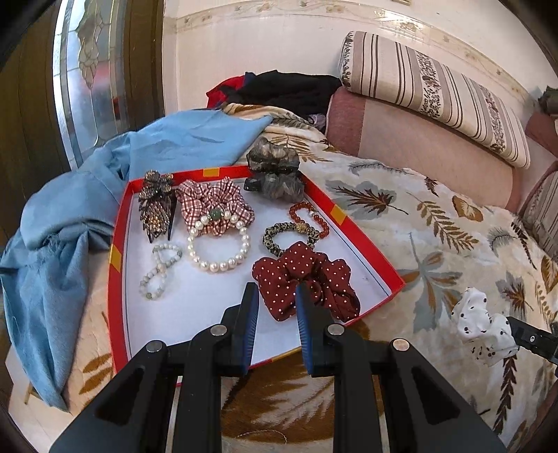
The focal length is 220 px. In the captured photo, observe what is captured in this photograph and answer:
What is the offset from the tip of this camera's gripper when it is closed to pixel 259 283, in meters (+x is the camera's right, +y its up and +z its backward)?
(-0.014, -0.006, -0.041)

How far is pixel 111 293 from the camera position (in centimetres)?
13.6

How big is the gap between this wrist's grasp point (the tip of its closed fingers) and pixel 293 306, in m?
0.034

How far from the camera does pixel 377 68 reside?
404 mm

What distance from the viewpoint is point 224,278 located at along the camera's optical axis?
19.3cm

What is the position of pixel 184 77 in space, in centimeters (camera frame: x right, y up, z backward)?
(-48.9, 81.9, -82.9)

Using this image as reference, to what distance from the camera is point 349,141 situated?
21.95 inches

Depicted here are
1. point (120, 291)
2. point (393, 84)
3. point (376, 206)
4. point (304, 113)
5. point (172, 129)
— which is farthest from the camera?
point (304, 113)

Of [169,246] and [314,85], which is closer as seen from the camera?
[169,246]

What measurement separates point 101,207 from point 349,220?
311 mm

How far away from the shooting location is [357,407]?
0.041 m

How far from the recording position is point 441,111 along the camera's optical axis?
381 millimetres

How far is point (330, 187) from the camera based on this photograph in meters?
0.364

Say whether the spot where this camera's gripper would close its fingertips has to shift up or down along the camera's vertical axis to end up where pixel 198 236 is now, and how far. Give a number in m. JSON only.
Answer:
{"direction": "up", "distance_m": 0.031}

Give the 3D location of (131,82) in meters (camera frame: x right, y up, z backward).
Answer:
(-0.670, 0.693, -0.623)

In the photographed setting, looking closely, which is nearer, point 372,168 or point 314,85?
point 372,168

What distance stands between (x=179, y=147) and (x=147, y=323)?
40.0 centimetres

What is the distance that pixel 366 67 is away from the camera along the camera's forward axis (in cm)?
41.1

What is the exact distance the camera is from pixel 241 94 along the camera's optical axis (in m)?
0.651

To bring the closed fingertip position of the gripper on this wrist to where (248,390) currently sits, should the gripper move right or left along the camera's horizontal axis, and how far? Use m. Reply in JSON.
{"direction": "left", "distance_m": 0.021}

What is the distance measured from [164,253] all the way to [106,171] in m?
0.208

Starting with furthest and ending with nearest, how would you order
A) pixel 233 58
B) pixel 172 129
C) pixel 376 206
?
1. pixel 233 58
2. pixel 172 129
3. pixel 376 206

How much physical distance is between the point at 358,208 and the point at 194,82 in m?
1.054

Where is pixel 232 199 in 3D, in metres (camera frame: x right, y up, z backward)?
(-0.053, 0.040, -0.248)

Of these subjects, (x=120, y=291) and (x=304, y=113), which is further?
(x=304, y=113)

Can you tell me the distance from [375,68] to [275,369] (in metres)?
0.664
